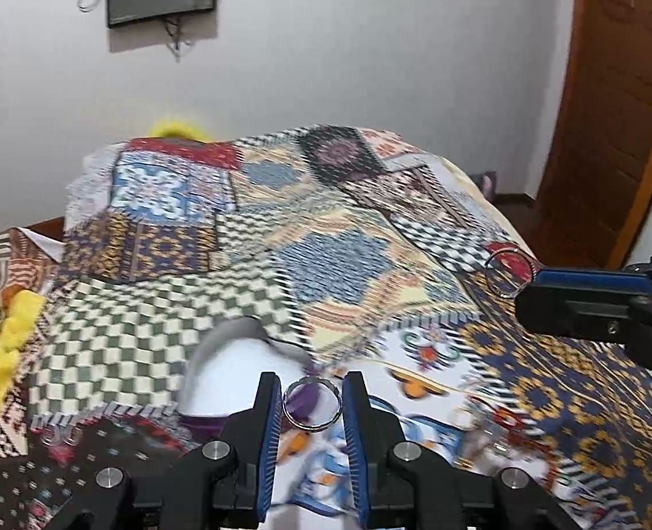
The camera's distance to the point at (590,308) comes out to nine centimetres.
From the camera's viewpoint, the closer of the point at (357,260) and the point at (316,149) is the point at (357,260).
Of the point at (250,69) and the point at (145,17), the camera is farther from the point at (250,69).
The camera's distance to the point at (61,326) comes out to twenty-eight centimetres.
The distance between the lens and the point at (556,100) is one hundred sixty-three centimetres.
